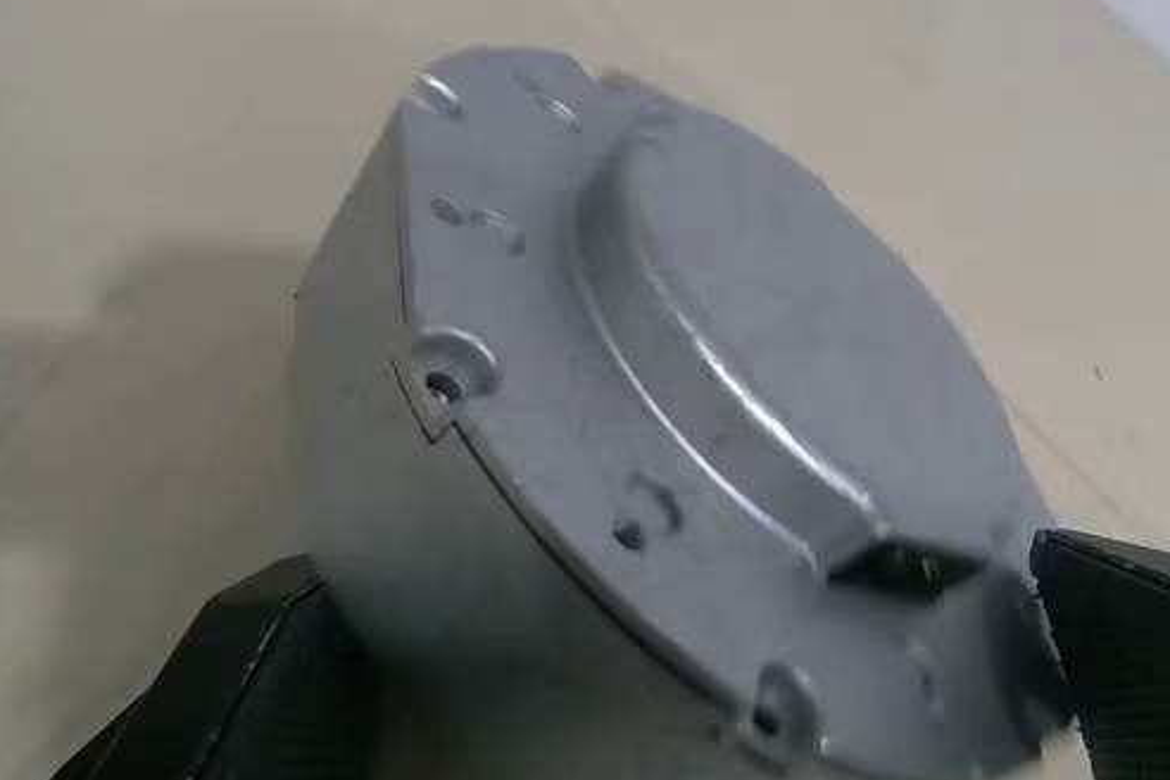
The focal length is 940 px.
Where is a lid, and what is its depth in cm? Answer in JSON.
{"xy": [705, 384], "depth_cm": 7.8}
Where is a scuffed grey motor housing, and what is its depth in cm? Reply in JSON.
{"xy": [664, 479], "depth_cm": 7.4}
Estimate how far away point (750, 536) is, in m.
0.08
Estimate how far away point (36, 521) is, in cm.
10.1
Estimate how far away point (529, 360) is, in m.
0.07
